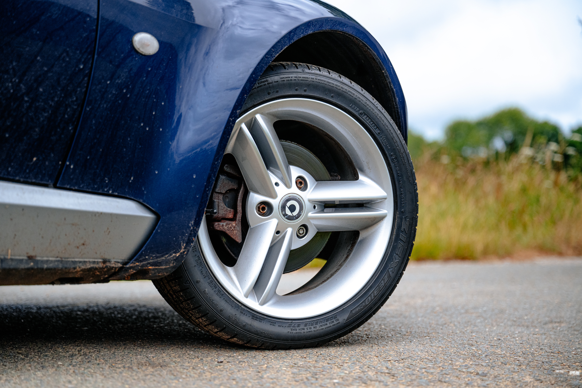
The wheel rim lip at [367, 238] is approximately 0.44 metres in width.
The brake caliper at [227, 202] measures 0.07 metres across.
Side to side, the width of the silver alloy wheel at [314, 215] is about 0.44 metres.
